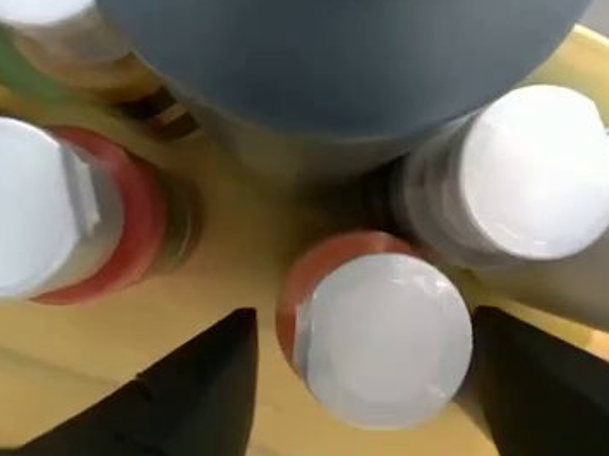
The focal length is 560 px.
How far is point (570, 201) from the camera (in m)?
0.083
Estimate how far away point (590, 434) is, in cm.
6.7
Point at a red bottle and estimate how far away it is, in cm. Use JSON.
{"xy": [4, 213], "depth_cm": 7.8}
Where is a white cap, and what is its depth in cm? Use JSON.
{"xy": [379, 340], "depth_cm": 8.1}
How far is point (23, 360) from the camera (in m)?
0.178
